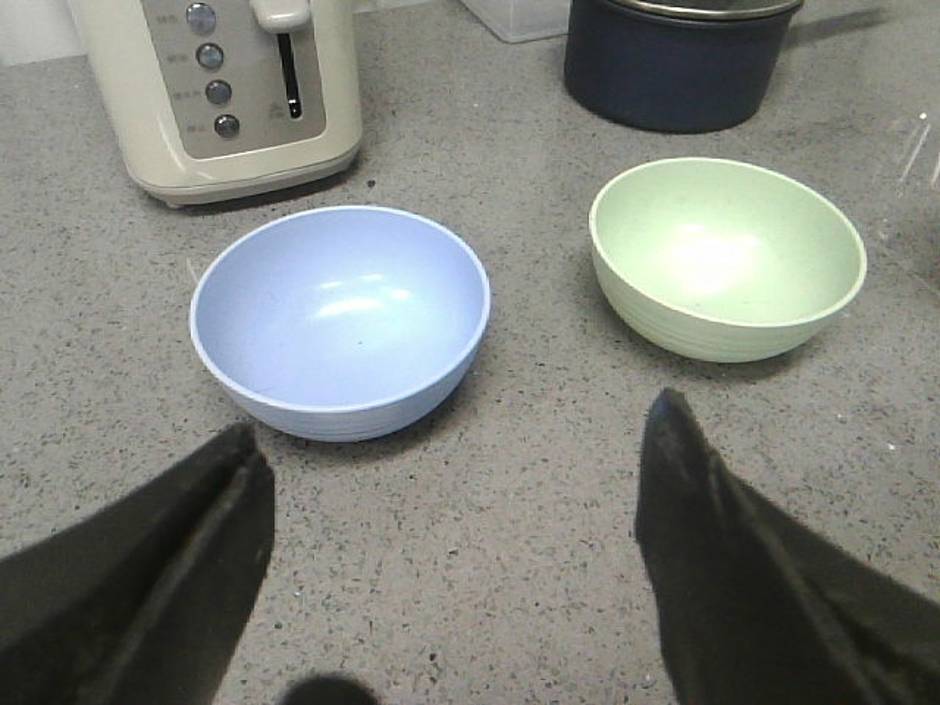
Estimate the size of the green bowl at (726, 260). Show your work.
Actual size ≈ 12.6 cm
Edges: (593, 253), (866, 269)
Apparent size = √((866 - 593)² + (269 - 253)²) = 273 px
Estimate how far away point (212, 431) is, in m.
0.343
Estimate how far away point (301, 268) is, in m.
0.376
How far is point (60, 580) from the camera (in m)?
0.068
